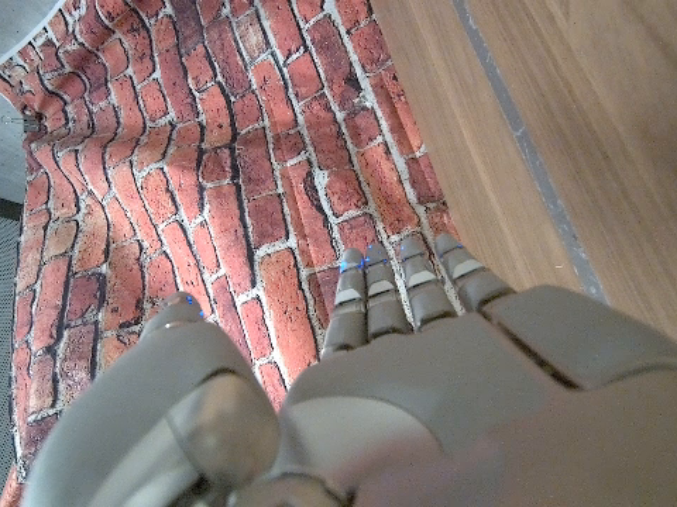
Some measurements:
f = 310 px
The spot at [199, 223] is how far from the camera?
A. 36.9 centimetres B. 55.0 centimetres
B
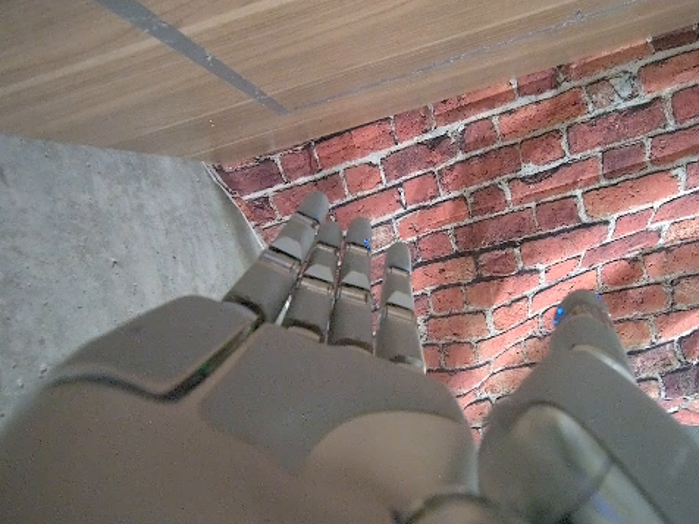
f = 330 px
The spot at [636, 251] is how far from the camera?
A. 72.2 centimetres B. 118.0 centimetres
A
